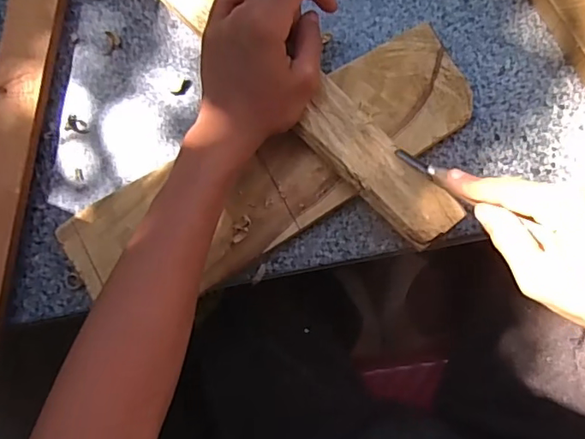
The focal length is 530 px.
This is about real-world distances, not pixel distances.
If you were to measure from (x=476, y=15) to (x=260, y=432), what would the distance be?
0.353m

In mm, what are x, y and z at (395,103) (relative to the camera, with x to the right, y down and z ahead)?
(73, -81, 368)

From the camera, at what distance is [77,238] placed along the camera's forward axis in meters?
0.401

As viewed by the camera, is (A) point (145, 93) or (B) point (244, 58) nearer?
(B) point (244, 58)

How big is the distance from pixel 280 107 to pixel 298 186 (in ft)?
0.195

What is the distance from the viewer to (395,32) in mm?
383

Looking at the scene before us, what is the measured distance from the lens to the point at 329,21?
0.391m

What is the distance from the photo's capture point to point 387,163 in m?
0.339

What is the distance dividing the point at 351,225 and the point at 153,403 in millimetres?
178

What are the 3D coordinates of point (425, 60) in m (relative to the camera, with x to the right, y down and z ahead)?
(0.093, -0.111, 0.364)

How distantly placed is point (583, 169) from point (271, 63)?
0.732ft

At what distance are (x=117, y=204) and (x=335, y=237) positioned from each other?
6.23 inches

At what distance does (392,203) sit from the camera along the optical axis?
13.23 inches

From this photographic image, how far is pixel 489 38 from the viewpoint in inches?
14.58

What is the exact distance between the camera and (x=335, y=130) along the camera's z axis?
34.9 cm

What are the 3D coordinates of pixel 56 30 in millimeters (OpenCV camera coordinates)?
(-175, -142, 413)

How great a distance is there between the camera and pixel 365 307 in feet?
2.693

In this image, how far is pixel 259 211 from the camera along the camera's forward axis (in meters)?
0.377

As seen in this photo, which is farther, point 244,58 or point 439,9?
point 439,9

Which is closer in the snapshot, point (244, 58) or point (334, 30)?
point (244, 58)

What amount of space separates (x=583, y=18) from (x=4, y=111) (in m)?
0.413
